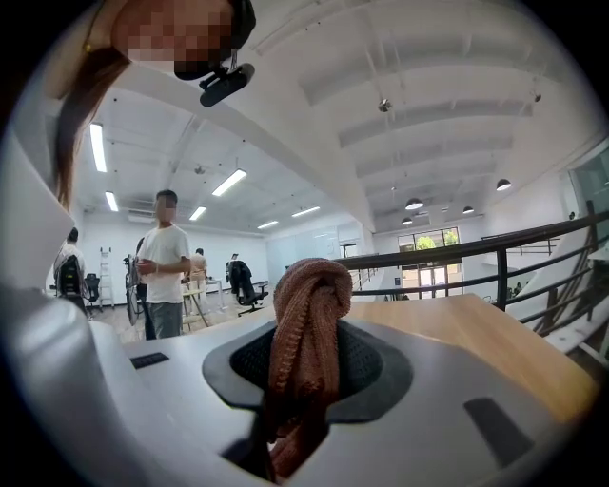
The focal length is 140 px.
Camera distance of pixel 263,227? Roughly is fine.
About 7.1m from the camera.
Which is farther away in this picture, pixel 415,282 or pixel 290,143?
Pixel 415,282 is farther.
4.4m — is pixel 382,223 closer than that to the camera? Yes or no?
No
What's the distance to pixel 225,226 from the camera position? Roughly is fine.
6.3m, roughly.
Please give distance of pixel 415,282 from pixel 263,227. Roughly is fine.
Around 8.6m.
